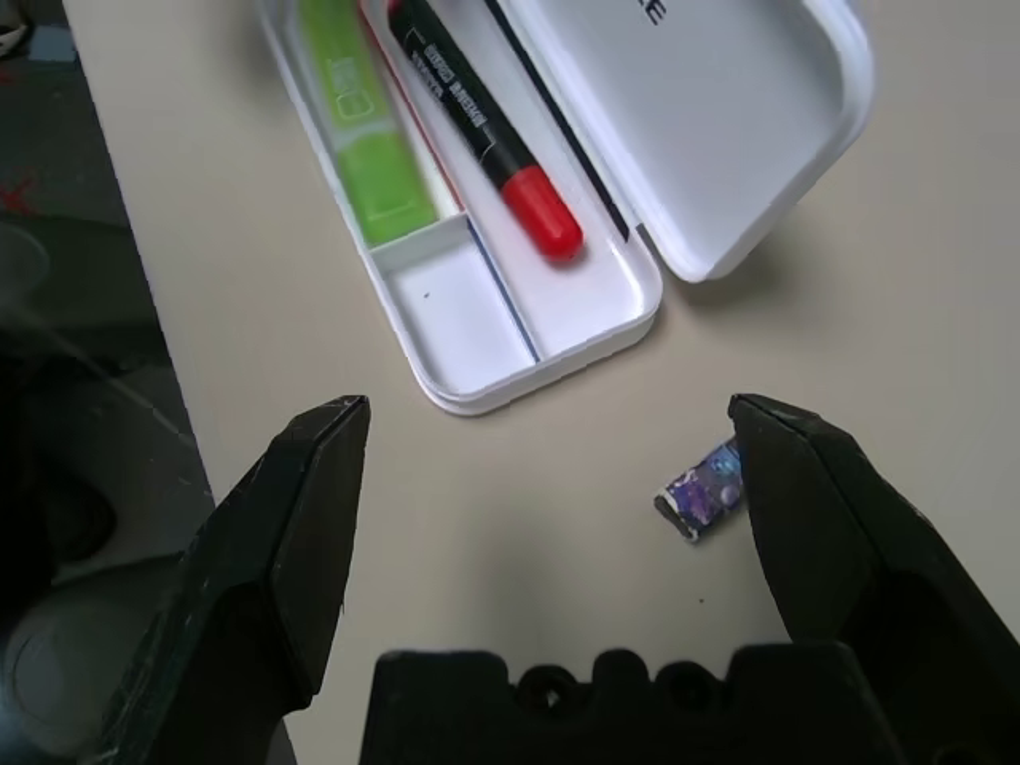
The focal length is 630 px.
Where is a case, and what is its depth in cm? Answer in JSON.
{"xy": [681, 120], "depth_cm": 18.6}
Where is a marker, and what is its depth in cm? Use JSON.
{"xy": [504, 158], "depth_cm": 21.7}
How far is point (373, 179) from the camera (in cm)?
21.9
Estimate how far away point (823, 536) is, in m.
0.09
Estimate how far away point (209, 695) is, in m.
0.07
